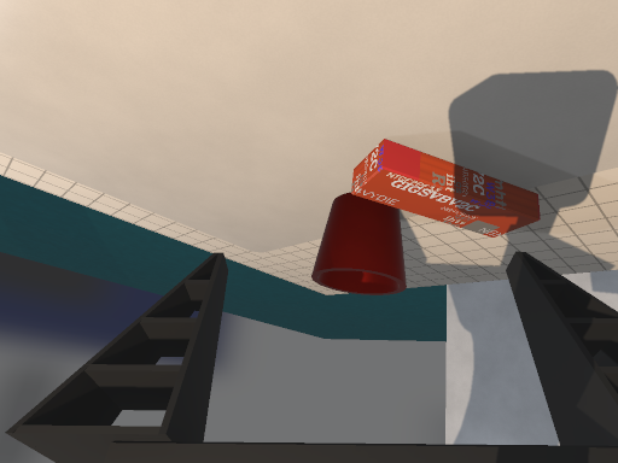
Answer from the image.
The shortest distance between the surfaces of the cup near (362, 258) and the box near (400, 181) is 1.5 centimeters.
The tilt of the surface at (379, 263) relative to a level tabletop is 83°.
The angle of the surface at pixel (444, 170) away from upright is 0°.
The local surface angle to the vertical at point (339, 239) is 8°.
